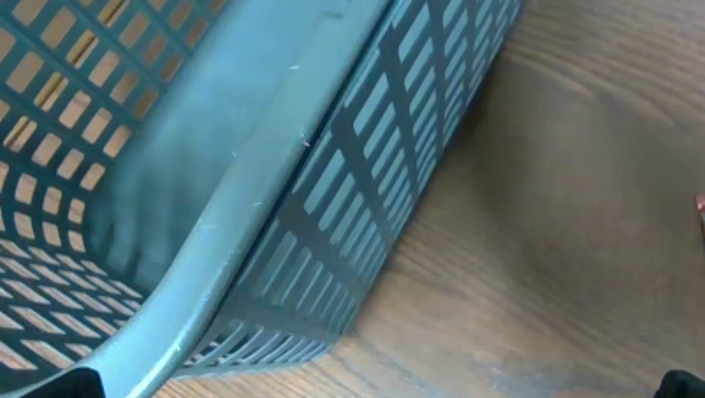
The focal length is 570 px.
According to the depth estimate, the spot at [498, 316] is 38.2 cm from the camera.
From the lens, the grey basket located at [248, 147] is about 14.7 cm away.
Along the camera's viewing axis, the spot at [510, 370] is 36.8 cm out.
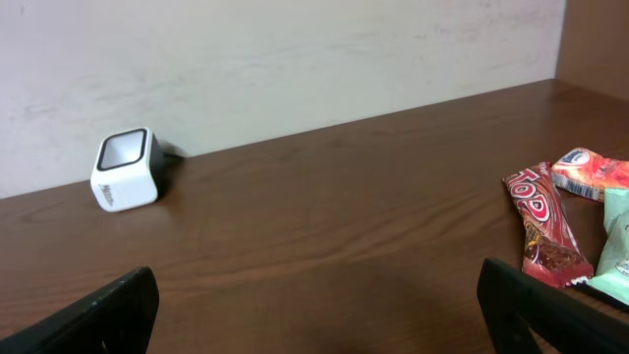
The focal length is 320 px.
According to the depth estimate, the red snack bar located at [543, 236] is 27.4 cm from the camera.
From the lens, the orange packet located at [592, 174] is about 32.9 cm away.
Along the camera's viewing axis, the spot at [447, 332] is 24.1 cm out.
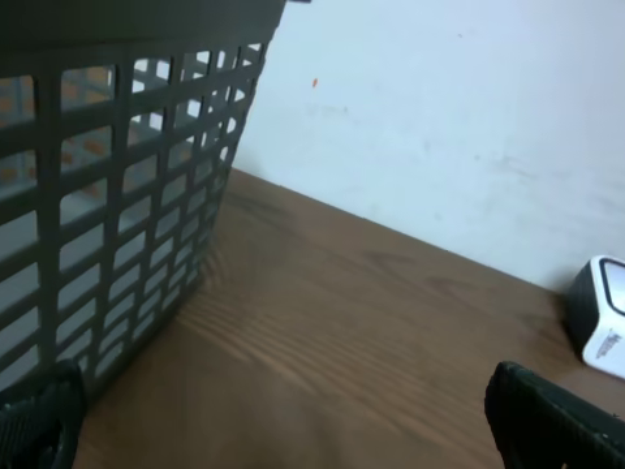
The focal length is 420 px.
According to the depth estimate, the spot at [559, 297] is 60.2 cm from the camera.
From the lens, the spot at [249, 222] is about 54.4 cm away.
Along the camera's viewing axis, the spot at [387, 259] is 55.9 cm out.
